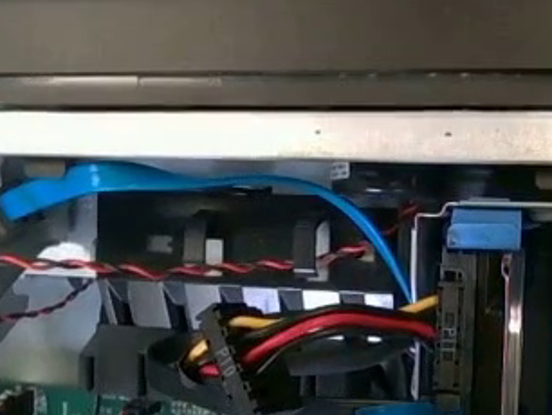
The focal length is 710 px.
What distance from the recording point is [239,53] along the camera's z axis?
163 millimetres

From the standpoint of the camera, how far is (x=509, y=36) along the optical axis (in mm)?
142

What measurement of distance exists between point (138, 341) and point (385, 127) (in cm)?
14.3

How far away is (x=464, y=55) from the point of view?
0.476 feet

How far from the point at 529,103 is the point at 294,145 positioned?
0.05m

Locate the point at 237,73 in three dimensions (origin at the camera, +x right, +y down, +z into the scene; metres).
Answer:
(-0.008, -0.030, 0.163)

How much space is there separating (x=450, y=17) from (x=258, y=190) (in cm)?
10.2

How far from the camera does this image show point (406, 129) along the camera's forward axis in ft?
0.49

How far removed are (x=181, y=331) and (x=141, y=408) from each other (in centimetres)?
10.1

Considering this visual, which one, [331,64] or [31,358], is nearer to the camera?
[331,64]

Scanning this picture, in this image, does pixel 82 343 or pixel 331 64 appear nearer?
pixel 331 64

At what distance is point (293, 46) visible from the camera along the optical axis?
0.519 ft

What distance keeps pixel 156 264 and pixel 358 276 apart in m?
0.07

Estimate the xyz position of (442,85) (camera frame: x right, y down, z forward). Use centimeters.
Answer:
(3.5, -2.6, 14.7)

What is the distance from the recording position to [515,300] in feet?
0.53

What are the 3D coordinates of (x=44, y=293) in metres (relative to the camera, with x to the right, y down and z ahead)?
(-0.088, 0.034, 0.291)

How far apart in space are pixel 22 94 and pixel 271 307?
98 millimetres

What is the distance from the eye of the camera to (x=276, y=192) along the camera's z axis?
0.23 meters

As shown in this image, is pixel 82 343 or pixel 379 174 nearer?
pixel 379 174

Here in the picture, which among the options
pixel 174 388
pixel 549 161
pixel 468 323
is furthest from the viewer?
pixel 174 388

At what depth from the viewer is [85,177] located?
0.610 feet

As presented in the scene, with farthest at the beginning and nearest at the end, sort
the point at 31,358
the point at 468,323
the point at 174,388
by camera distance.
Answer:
the point at 31,358 > the point at 174,388 > the point at 468,323

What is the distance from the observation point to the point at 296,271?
221 millimetres
